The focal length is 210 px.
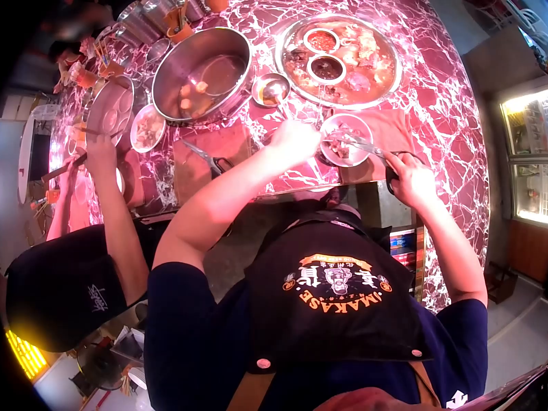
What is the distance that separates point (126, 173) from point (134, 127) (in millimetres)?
193

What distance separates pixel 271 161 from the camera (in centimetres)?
35.9

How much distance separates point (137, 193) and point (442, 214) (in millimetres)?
949

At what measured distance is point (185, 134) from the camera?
2.149ft

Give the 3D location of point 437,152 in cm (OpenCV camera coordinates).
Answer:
(55.6, -19.1, 54.4)

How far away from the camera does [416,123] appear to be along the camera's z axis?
548mm

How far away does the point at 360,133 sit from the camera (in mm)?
548

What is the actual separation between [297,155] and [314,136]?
0.049 metres

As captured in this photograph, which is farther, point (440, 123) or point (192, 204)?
point (440, 123)

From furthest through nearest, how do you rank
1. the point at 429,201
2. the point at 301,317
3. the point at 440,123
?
the point at 440,123
the point at 429,201
the point at 301,317

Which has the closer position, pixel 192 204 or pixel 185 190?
pixel 192 204

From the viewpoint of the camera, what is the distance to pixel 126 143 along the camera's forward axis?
2.149 ft

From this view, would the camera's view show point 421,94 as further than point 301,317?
Yes

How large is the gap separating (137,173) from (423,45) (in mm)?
1258

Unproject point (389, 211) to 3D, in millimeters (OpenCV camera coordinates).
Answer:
(810, 42, 1328)

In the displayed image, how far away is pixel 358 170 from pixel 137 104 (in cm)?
83.0

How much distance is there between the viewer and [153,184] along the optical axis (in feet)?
2.261

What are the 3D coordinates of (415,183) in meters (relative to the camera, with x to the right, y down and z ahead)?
(0.276, -0.044, 0.342)

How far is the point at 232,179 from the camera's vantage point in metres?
0.340

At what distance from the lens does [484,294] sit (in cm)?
22.3

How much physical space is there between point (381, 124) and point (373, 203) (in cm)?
89.8

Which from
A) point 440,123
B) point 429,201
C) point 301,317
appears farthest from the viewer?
point 440,123

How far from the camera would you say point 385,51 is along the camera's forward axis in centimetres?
53.0
